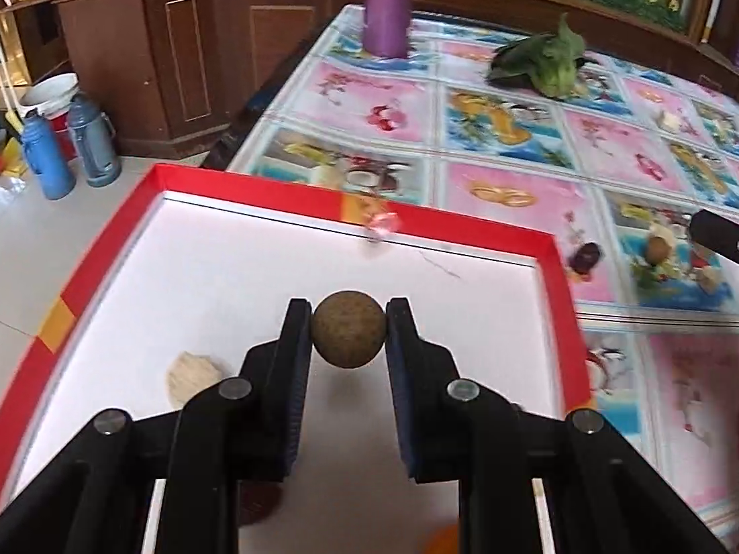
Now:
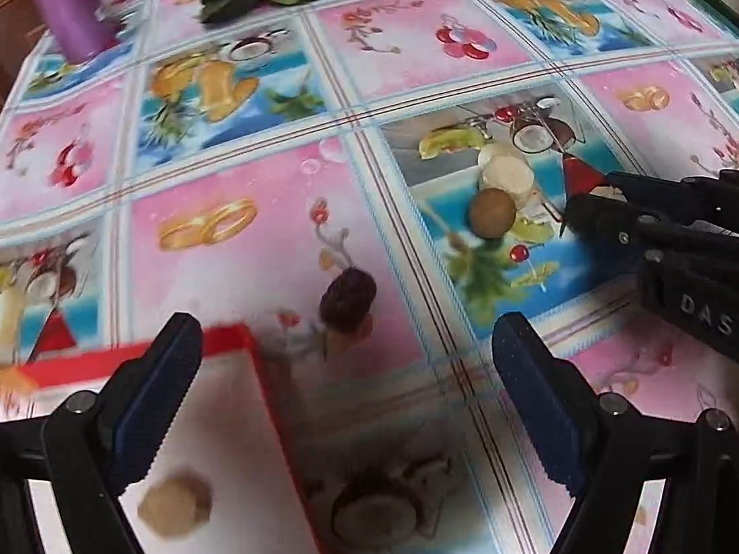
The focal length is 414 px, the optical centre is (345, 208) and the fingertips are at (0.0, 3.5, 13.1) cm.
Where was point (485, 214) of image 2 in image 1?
[654, 249]
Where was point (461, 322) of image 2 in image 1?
[634, 295]
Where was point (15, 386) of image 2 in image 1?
[383, 213]
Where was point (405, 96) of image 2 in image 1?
[616, 181]
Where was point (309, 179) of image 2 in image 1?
[563, 198]
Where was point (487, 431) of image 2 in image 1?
[642, 351]
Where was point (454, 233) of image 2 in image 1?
[635, 255]
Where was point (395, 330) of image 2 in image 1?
[603, 285]
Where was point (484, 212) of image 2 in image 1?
[654, 247]
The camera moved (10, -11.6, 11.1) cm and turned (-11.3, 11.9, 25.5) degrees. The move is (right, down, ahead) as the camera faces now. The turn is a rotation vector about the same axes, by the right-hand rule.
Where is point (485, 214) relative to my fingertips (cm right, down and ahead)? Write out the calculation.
In image 1: (654, 249)
Lens distortion: too large to triangulate
Depth by eye ≈ 16.9 cm
Right of the camera ≈ 6.0 cm
Down from the camera ≈ 0.3 cm
From the fingertips = (right, down, depth) − fingertips = (6.0, 0.3, 16.9) − (0.0, 3.5, 13.1) = (6.0, -3.2, 3.8) cm
Between the fingers? no
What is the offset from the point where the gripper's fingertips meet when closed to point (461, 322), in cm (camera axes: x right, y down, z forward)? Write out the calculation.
In image 1: (634, 295)
Lens distortion: too large to triangulate
Depth by eye ≈ 15.9 cm
Right of the camera ≈ 4.7 cm
Down from the camera ≈ 4.6 cm
From the fingertips = (right, down, depth) − fingertips = (4.7, 4.6, 15.9) − (0.0, 3.5, 13.1) = (4.7, 1.1, 2.8) cm
Between the fingers? no
